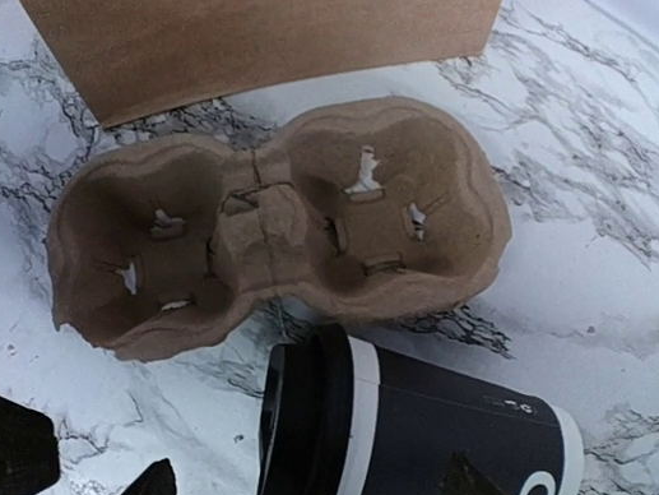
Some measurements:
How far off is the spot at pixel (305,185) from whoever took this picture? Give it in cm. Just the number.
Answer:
21.8
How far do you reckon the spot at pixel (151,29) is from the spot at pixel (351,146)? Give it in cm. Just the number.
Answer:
12.1
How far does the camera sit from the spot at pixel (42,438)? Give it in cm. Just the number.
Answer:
8.9
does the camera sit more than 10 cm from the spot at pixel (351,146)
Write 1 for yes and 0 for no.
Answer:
1
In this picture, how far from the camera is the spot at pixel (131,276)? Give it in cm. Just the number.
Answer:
21.5
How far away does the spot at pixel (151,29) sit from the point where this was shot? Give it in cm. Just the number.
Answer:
19.7
